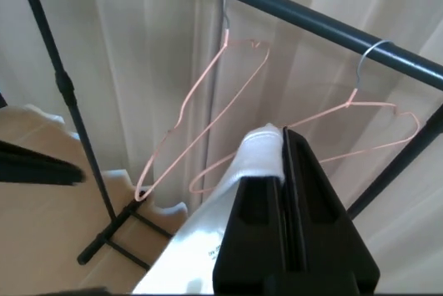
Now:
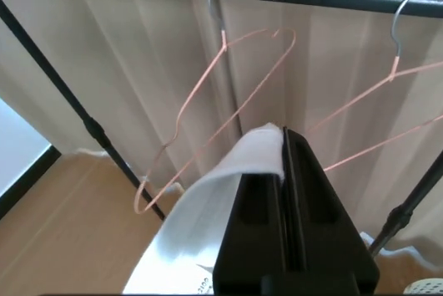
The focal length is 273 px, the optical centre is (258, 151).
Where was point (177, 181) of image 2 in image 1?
[129, 164]
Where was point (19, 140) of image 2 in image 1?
out of view
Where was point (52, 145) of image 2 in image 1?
[0, 93]
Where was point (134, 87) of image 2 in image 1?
[115, 58]
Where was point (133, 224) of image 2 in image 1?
[68, 197]
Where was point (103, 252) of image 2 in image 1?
[25, 219]
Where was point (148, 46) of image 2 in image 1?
[143, 23]
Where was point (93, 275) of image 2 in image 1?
[5, 241]
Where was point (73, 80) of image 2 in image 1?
[51, 32]
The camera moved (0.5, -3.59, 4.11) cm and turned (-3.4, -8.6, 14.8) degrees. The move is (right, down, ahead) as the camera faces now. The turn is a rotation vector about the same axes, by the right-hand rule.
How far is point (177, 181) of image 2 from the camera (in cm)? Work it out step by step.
In image 1: (129, 164)
Lens distortion: small
With the camera's turn undone = (129, 164) rotated by (3.4, 8.6, -14.8) degrees = (181, 173)
Parallax in y = 173 - 181 = -8 px, too small to triangulate
Depth ≈ 140.2 cm
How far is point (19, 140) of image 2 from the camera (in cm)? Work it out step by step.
In image 1: out of view, so can't triangulate
Depth ≈ 152.2 cm
